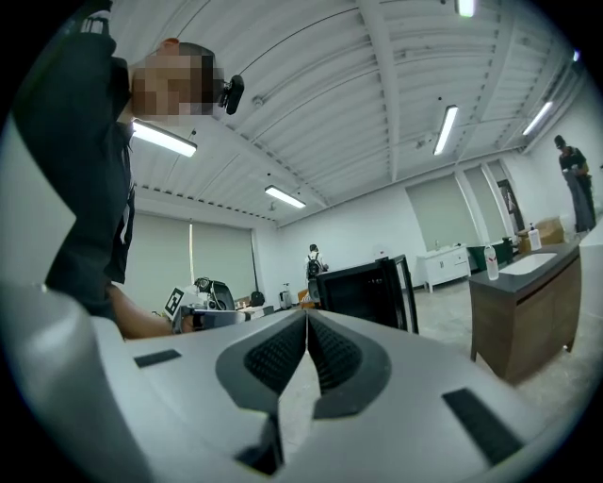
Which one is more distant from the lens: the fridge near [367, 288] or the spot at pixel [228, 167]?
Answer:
the spot at pixel [228, 167]
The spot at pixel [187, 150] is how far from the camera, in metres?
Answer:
1.144 m
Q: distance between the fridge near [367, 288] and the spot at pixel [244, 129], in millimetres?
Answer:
2140 mm
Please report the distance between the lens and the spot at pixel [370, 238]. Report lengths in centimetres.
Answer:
333.4 cm
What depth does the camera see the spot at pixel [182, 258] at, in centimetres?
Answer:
237.1 cm
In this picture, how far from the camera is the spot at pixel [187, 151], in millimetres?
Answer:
1158 mm
